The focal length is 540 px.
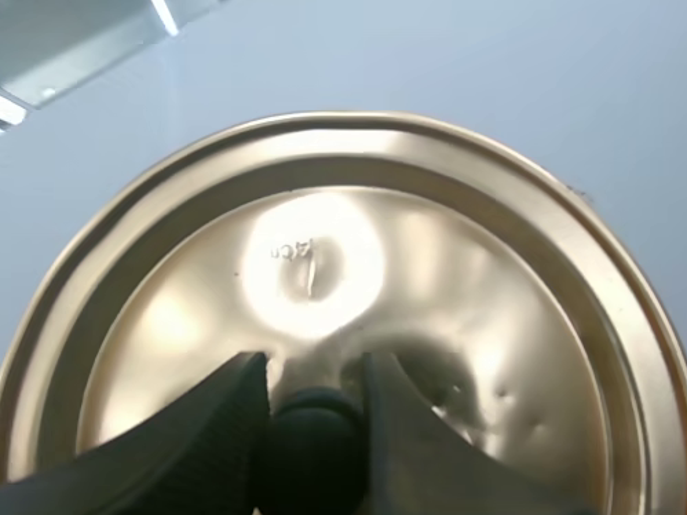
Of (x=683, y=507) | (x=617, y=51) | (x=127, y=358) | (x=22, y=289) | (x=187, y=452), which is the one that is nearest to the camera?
(x=187, y=452)

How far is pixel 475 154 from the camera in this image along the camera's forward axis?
0.145 metres

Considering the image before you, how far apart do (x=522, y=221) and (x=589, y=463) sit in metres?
0.067

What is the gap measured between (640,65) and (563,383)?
0.398m

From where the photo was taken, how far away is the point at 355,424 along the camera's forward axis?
0.385 feet

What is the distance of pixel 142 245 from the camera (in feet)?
0.513

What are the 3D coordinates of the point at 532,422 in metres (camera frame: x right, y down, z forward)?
(0.051, 0.044, 0.142)

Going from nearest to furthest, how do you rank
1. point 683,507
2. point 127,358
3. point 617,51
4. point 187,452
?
point 187,452, point 683,507, point 127,358, point 617,51

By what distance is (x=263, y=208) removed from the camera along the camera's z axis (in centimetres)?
15.8

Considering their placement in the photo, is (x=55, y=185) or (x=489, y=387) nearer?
(x=489, y=387)

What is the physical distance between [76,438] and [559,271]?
0.143 m

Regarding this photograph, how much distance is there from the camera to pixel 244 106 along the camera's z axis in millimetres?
387

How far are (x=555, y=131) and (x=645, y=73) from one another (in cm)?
10.0

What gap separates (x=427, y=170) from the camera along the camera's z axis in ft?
0.485

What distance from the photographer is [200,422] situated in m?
0.091

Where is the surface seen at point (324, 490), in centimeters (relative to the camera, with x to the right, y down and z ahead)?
(-0.4, 4.9, 11.4)

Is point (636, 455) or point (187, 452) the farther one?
point (636, 455)

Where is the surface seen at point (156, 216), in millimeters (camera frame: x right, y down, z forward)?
(-53, -12, 155)

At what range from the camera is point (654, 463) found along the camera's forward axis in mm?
130

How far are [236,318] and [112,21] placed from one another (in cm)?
224.5

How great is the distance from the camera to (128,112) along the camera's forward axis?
37.5 centimetres

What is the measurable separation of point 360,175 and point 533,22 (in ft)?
1.132

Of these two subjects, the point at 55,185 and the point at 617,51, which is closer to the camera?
the point at 55,185
